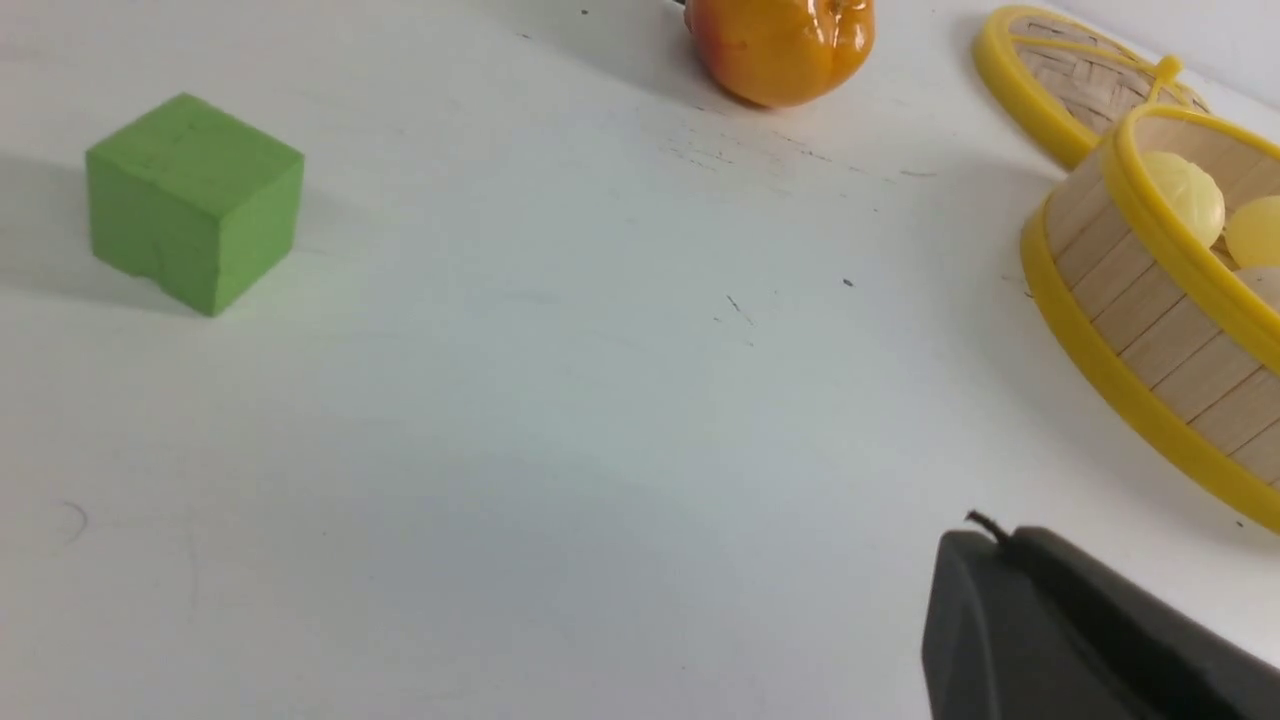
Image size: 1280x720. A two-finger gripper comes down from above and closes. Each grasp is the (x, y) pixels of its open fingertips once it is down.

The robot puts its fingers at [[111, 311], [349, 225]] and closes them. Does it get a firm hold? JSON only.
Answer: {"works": true}

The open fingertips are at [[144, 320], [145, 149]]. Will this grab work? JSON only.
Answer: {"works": true}

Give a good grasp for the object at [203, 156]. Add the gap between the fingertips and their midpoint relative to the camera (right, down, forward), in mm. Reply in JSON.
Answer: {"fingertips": [[52, 312], [319, 176]], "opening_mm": 85, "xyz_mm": [-115, -35, 237]}

